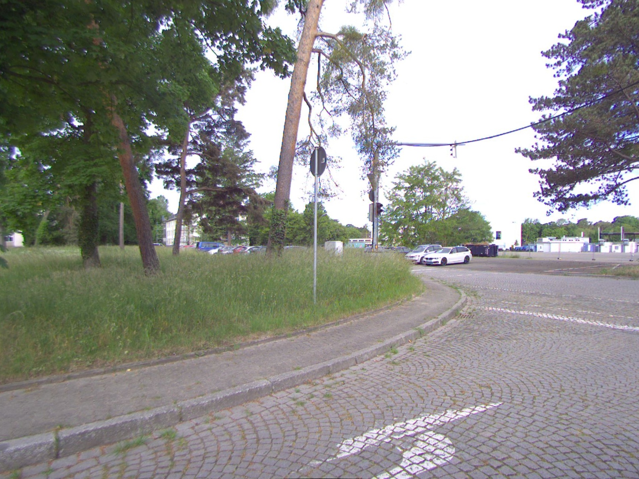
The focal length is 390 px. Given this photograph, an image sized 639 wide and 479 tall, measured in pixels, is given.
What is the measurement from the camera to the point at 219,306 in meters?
7.31

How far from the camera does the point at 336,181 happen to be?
16176 millimetres

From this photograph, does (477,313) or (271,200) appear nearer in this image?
(477,313)

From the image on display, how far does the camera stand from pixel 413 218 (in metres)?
41.2

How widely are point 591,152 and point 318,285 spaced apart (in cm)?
2259

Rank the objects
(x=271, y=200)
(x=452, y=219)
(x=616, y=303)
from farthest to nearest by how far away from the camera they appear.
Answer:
(x=452, y=219) → (x=271, y=200) → (x=616, y=303)

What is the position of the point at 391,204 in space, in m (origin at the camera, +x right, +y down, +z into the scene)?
(7.69, -3.55, 41.78)

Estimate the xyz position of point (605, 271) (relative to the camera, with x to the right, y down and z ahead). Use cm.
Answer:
(1484, 161, 2021)

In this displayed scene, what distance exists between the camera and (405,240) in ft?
138

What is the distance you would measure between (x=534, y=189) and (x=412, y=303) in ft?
75.7

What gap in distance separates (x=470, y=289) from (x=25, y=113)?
1311 centimetres

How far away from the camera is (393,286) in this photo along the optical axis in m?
10.6

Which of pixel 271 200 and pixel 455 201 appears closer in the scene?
pixel 271 200

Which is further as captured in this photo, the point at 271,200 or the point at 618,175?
the point at 618,175

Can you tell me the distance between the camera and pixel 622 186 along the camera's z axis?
2826cm

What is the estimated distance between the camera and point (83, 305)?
5.82 meters

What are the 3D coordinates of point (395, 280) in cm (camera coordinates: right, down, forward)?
(224, 115, 1148)

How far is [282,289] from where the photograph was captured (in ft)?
25.6

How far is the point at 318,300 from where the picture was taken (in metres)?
7.96

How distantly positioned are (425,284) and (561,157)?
53.1ft

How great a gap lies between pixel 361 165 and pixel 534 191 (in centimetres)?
1810

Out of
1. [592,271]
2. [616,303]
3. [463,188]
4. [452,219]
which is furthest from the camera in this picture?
[463,188]

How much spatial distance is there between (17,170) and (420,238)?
110ft
